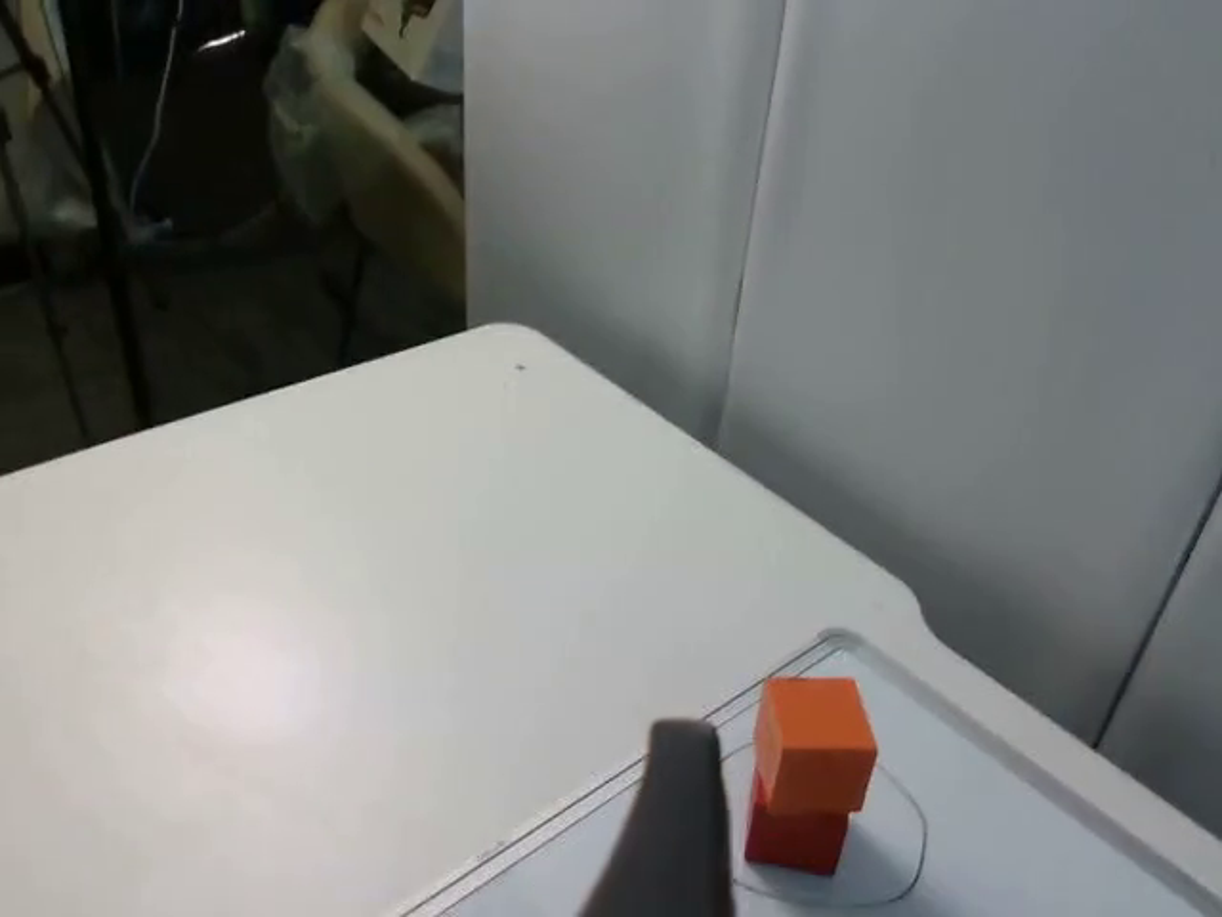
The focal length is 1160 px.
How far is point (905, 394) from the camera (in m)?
0.852
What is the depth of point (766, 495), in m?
0.930
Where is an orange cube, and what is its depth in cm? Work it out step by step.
Location: (816, 753)
Edges: (815, 679), (815, 810)
Apparent span = 810 - 679 = 131 px
True span ~ 6.6 cm
Depth = focal length * true span / apparent span = 1160 * 6.6 / 131 = 58.4 cm
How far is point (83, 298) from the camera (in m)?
2.574
